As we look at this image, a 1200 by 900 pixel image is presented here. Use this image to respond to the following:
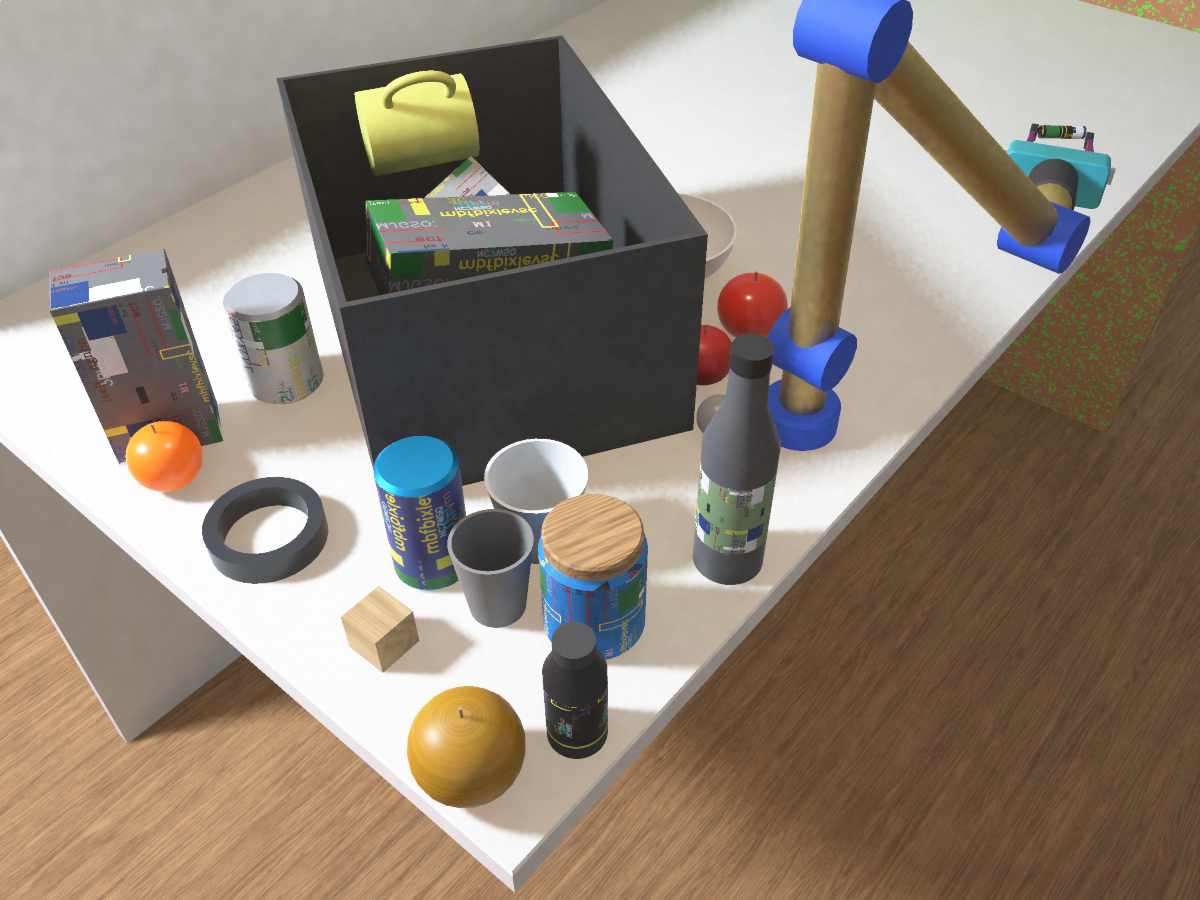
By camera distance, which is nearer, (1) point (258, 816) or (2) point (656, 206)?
(2) point (656, 206)

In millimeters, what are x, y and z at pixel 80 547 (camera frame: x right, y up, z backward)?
(-687, -129, -1436)

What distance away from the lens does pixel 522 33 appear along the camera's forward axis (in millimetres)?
1640

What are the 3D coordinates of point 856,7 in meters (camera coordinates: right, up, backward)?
(0.172, 0.297, -0.729)

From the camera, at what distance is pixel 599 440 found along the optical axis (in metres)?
1.01

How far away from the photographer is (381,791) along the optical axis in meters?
1.62

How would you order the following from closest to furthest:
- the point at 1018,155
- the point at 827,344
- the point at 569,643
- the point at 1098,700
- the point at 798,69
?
the point at 569,643, the point at 827,344, the point at 1018,155, the point at 798,69, the point at 1098,700

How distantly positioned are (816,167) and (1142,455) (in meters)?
1.58

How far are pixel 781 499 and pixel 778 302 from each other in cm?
22.7

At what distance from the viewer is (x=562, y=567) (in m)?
0.78

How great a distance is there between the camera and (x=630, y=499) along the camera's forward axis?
3.204 feet

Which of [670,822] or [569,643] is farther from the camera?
[670,822]

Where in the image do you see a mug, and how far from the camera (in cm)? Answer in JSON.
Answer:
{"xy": [417, 122], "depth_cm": 104.0}

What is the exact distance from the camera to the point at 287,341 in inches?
40.13

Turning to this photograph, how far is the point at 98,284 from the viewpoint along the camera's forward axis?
0.91 metres

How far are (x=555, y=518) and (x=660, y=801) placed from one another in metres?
0.93

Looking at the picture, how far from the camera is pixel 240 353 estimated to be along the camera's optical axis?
103.4 centimetres

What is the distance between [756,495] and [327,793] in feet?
3.47
